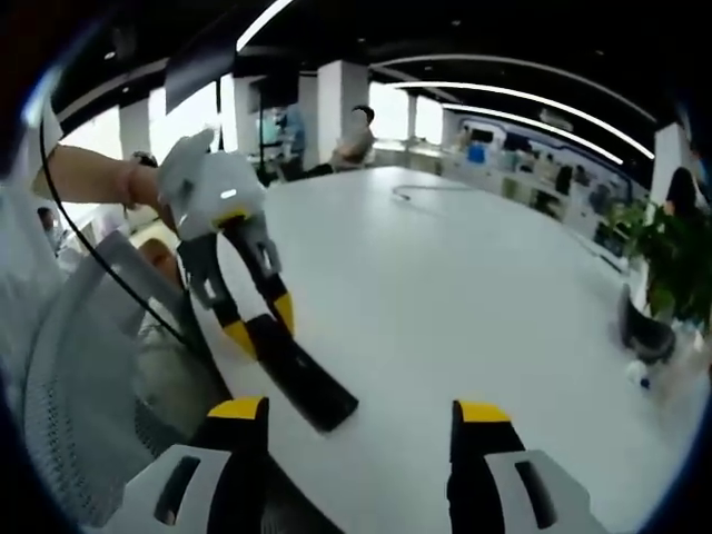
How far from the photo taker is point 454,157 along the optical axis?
2408 millimetres

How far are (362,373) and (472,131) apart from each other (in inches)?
202.87

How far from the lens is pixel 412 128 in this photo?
13.101 feet

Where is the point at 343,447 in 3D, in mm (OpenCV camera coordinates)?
(-11, 126, 152)

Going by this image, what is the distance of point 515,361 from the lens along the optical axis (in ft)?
0.696

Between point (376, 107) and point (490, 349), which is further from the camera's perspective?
point (376, 107)

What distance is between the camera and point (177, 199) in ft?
0.405

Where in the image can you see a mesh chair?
[78, 378]

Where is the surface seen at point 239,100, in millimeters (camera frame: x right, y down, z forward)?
(-1677, -2648, 2265)

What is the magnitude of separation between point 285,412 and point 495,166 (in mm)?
3202

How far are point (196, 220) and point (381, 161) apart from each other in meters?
3.143

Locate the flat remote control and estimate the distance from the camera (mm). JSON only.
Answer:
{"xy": [303, 385], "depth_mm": 186}

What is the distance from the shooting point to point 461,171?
2.217 m

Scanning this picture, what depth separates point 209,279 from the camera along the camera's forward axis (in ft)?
0.594

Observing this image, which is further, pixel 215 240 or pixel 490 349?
pixel 490 349

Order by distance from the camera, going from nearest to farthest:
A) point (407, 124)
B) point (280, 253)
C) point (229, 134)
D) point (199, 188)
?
1. point (199, 188)
2. point (280, 253)
3. point (229, 134)
4. point (407, 124)

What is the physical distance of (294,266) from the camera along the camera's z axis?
353 millimetres

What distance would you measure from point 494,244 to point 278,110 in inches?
74.53

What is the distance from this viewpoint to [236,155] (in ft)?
0.458
